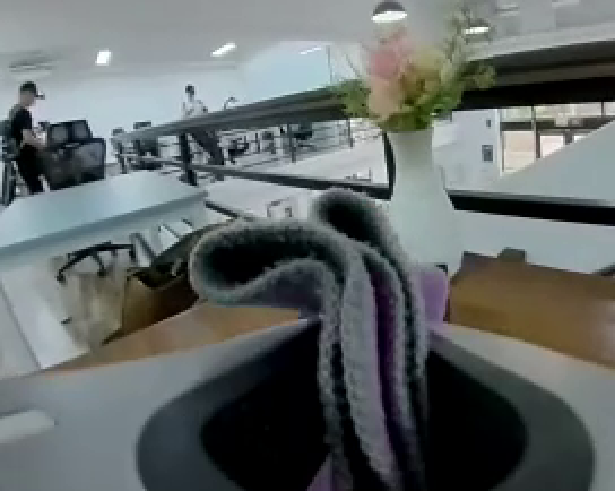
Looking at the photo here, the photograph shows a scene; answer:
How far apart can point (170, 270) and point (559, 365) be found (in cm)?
119.1

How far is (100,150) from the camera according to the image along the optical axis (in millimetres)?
2926

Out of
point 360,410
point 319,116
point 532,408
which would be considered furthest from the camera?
point 319,116

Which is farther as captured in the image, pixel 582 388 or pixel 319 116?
pixel 319 116

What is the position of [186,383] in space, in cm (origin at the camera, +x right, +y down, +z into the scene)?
(-2.8, 3.2, 8.0)

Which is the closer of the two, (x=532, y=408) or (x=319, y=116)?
(x=532, y=408)

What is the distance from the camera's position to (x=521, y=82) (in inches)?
16.17

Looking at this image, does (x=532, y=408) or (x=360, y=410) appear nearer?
(x=532, y=408)

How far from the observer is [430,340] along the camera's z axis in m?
0.09

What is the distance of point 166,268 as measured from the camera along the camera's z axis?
116.2 cm

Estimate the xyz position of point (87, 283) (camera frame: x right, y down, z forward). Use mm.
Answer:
(-2013, 420, 3069)

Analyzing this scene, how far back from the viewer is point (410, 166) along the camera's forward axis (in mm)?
421

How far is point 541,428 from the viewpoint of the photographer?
0.06 metres

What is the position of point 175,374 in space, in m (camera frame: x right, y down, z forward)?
(-0.032, 0.031, 0.084)

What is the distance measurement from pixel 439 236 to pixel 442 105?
0.18m

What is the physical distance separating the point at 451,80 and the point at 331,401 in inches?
13.44

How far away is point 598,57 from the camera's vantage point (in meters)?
0.31

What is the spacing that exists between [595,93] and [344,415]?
0.53 metres

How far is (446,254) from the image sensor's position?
1.468ft

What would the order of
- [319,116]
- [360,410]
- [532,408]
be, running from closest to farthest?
[532,408] < [360,410] < [319,116]

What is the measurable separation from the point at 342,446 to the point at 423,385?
0.084 feet

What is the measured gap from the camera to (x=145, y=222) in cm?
114.6

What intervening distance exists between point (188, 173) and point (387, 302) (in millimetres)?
2035
